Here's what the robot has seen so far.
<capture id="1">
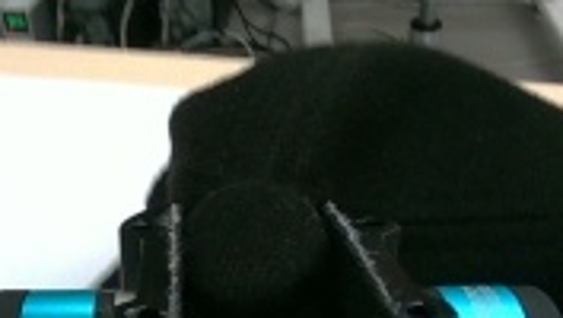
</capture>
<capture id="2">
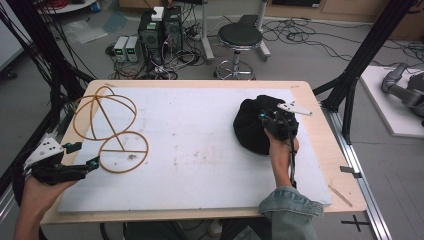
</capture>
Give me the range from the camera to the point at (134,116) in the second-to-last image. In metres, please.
The depth is 0.36 m.
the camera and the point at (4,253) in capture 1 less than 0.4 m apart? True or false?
true
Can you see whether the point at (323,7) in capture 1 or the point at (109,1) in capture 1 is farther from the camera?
The point at (323,7) in capture 1 is farther.
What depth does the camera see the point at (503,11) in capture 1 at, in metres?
Estimated at 1.90 m.
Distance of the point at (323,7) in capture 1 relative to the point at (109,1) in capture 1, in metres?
Just about 0.57 m.
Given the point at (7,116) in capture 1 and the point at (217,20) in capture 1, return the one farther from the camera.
Probably the point at (217,20) in capture 1.
